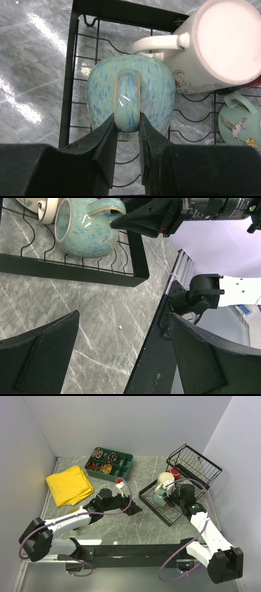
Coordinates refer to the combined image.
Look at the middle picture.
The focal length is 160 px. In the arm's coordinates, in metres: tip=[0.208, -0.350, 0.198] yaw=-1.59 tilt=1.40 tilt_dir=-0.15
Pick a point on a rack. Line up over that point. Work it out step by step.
Rack: at (81, 273)
Where the gripper would land: (66, 344)
Gap right in the picture ≈ -0.013 m (measured parallel to the ground, though from here the point appears right of the landing spot)
Gap up in the picture ≈ 0.112 m
Picture right, in the arm's axes = (cos(yaw), sin(yaw)) = (cos(-1.59), sin(-1.59)) = (-0.019, -1.000)
Picture up, in the arm's axes = (-sin(yaw), cos(yaw)) = (1.000, -0.019)
Move = gap right × picture right + gap up × picture up = -0.013 × (-0.019, -1.000) + 0.112 × (1.000, -0.019) = (0.112, 0.011) m
Target = tip + move = (0.208, -0.350) + (0.112, 0.011) = (0.320, -0.339) m
Length of the move = √(0.112² + 0.011²) = 0.113 m
Lined up before moving (within 0.02 m)? 0.113 ≥ 0.02, so no
